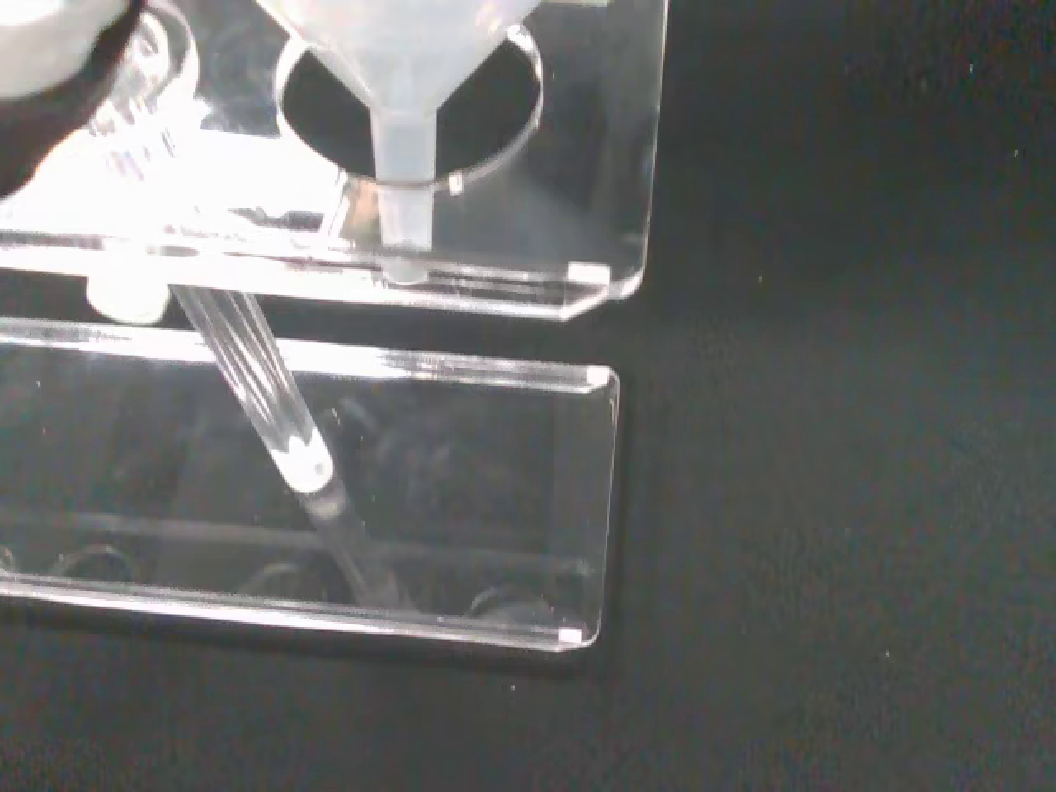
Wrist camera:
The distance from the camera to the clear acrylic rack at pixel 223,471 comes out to 33.7 cm.
